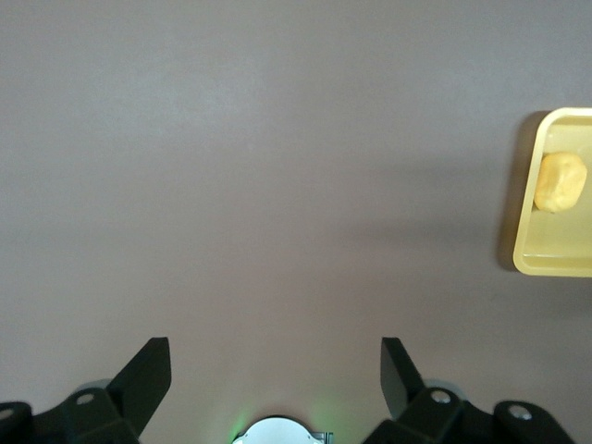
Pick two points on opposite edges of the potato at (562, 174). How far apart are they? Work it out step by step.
Actual span ≈ 8.8 cm
Endpoints: (554, 211), (567, 153)
Apparent span = √((567 − 554)² + (211 − 153)²) = 59 px
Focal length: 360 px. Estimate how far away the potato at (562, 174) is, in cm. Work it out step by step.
Distance from the camera = focal length × actual span ÷ apparent span = 360 × 8.8 ÷ 59 = 53.7 cm
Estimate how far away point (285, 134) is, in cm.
56.7
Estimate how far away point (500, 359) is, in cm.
64.7
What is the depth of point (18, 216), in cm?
62.4
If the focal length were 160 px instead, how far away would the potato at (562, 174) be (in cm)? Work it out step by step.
Distance from the camera = focal length × actual span ÷ apparent span = 160 × 8.8 ÷ 59 = 23.9 cm
